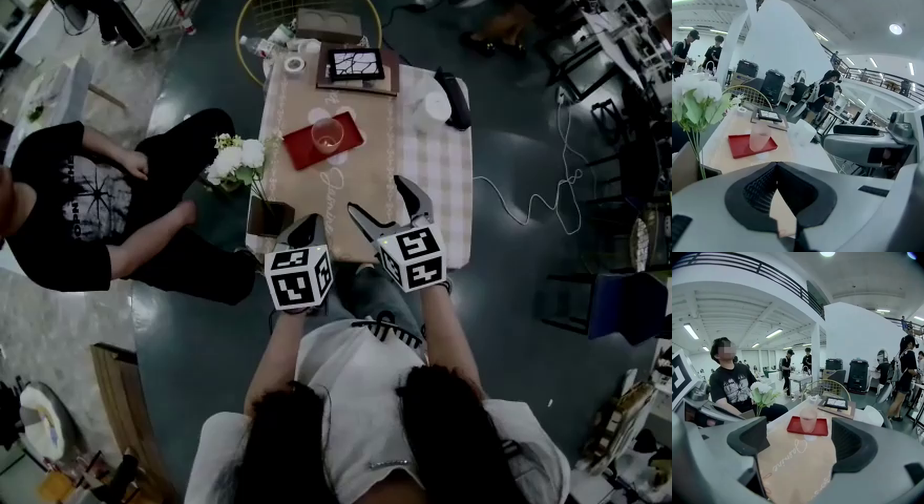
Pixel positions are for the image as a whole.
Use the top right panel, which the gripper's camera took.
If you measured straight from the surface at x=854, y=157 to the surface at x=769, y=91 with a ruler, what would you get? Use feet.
9 feet

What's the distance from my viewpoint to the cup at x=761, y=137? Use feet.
1 foot

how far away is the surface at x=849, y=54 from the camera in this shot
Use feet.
13 feet

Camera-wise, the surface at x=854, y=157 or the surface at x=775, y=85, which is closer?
the surface at x=854, y=157

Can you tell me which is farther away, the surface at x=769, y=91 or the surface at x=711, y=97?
the surface at x=769, y=91

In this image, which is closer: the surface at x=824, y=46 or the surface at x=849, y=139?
the surface at x=849, y=139

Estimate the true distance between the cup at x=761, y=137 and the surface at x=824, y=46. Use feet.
19 feet

